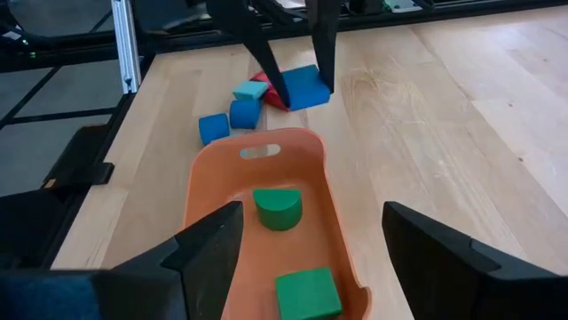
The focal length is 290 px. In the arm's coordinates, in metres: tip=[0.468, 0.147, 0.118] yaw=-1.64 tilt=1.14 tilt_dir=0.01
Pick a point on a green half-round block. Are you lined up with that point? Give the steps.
Green half-round block: at (279, 201)
Spot straight below the gripper: (329, 297)
Offset right in the image ~ -0.031 m
Offset up in the image ~ 0.070 m
Image right, in the arm's axes = (cos(yaw), sin(yaw)) = (cos(-1.64), sin(-1.64)) = (-0.069, -0.998)
Image up, in the arm's axes = (-sin(yaw), cos(yaw)) = (0.998, -0.069)
Move = offset right * image right + offset up * image up = -0.031 * (-0.069, -0.998) + 0.070 * (0.998, -0.069) = (0.072, 0.026) m
New position = tip + move = (0.468, 0.147) + (0.072, 0.026) = (0.540, 0.173) m
Distance to move = sqrt(0.072**2 + 0.026**2) = 0.077 m
Lined up (within 0.02 m)? 0.077 >= 0.02, so no
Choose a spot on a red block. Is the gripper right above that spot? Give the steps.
Red block: at (271, 101)
Spot straight below the gripper: (329, 297)
Offset right in the image ~ -0.048 m
Offset up in the image ~ 0.232 m
Image right, in the arm's axes = (cos(yaw), sin(yaw)) = (cos(-1.64), sin(-1.64)) = (-0.069, -0.998)
Image up, in the arm's axes = (-sin(yaw), cos(yaw)) = (0.998, -0.069)
Move = offset right * image right + offset up * image up = -0.048 * (-0.069, -0.998) + 0.232 * (0.998, -0.069) = (0.235, 0.032) m
New position = tip + move = (0.468, 0.147) + (0.235, 0.032) = (0.703, 0.179) m
Distance to move = sqrt(0.235**2 + 0.032**2) = 0.237 m
Lined up (within 0.02 m)? 0.237 >= 0.02, so no
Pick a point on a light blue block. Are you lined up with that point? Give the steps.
Light blue block: at (251, 89)
Spot straight below the gripper: (329, 297)
Offset right in the image ~ -0.069 m
Offset up in the image ~ 0.241 m
Image right, in the arm's axes = (cos(yaw), sin(yaw)) = (cos(-1.64), sin(-1.64)) = (-0.069, -0.998)
Image up, in the arm's axes = (-sin(yaw), cos(yaw)) = (0.998, -0.069)
Move = offset right * image right + offset up * image up = -0.069 * (-0.069, -0.998) + 0.241 * (0.998, -0.069) = (0.245, 0.052) m
New position = tip + move = (0.468, 0.147) + (0.245, 0.052) = (0.713, 0.199) m
Distance to move = sqrt(0.245**2 + 0.052**2) = 0.250 m
Lined up (within 0.02 m)? 0.250 >= 0.02, so no
